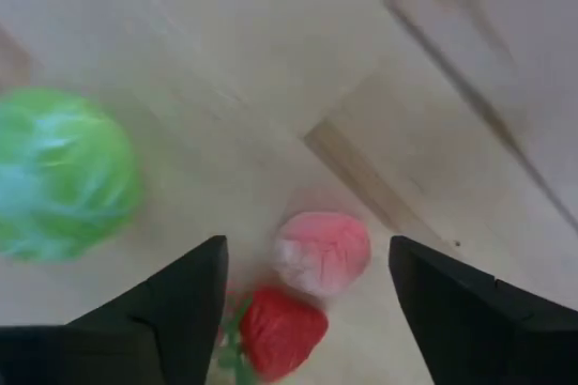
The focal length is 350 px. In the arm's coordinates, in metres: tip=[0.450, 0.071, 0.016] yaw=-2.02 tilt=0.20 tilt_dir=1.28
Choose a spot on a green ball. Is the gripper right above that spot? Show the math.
Green ball: at (41, 187)
Spot straight below the gripper: (319, 252)
Offset right in the image ≈ -0.069 m
Offset up in the image ≈ 0.026 m
Image right, in the arm's axes = (cos(yaw), sin(yaw)) = (cos(-2.02), sin(-2.02)) = (-0.434, -0.901)
Image up, in the arm's axes = (-sin(yaw), cos(yaw)) = (0.901, -0.434)
Move = offset right * image right + offset up * image up = -0.069 * (-0.434, -0.901) + 0.026 * (0.901, -0.434) = (0.053, 0.051) m
Goal = tip + move = (0.450, 0.071) + (0.053, 0.051) = (0.503, 0.122) m
Length of the move = sqrt(0.053^2 + 0.051^2) = 0.074 m
Lined up (within 0.02 m)? 0.074 >= 0.02, so no
